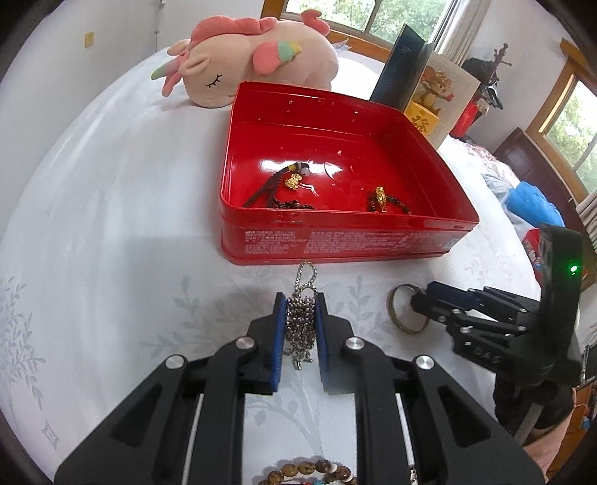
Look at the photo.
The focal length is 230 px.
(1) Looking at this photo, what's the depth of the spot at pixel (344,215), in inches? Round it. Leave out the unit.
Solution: 6
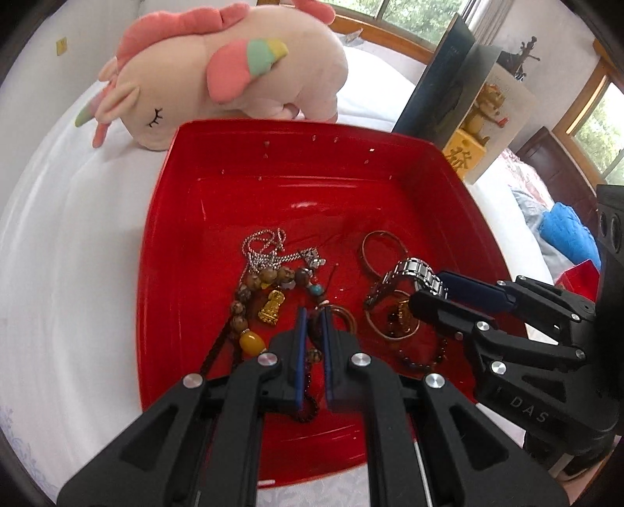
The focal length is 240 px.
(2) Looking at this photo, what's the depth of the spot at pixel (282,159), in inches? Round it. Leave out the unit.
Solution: 8
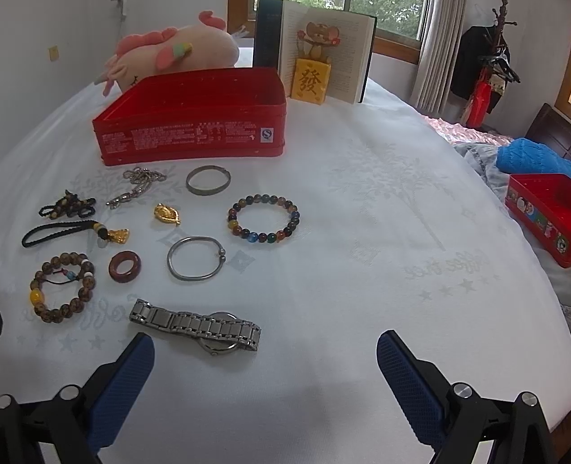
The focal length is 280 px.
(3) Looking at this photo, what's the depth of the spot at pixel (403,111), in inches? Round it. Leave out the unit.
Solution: 22
